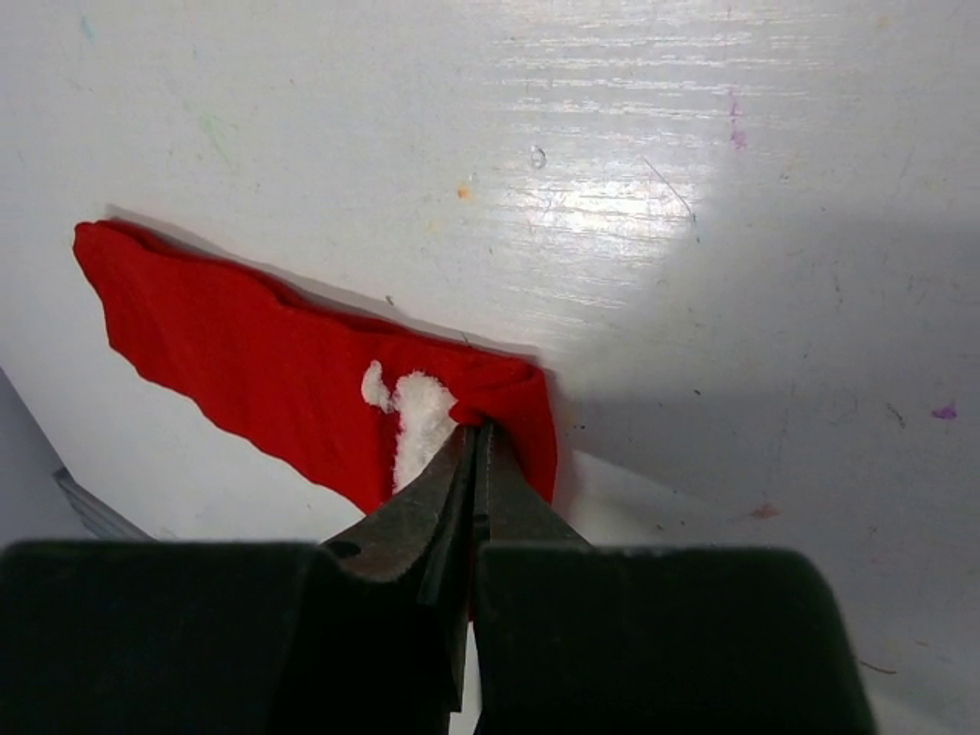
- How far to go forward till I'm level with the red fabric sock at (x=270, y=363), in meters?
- It's 0.047 m.
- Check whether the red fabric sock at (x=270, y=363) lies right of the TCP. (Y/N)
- N
